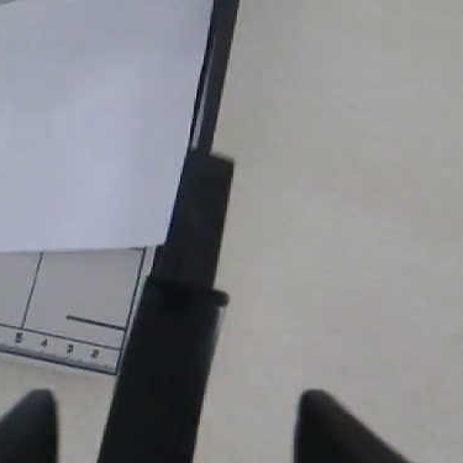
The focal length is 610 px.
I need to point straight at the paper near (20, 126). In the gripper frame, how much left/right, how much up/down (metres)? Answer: Left: 0.063 m; up: 0.042 m
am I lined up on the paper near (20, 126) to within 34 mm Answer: No
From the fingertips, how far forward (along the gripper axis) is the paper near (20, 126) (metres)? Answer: 0.155 m
